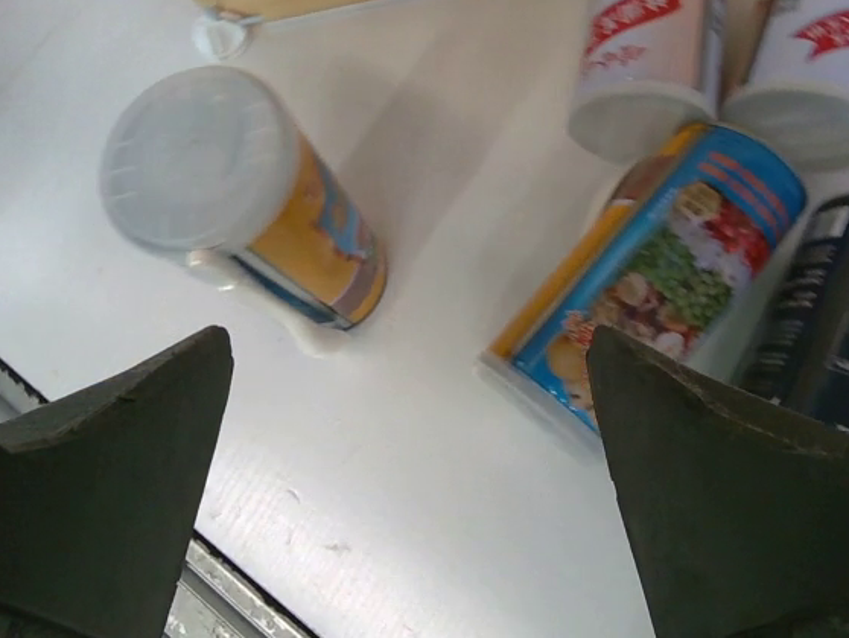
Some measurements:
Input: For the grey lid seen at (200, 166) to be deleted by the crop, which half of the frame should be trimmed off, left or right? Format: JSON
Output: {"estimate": "left"}
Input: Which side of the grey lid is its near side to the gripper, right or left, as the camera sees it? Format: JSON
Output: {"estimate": "right"}
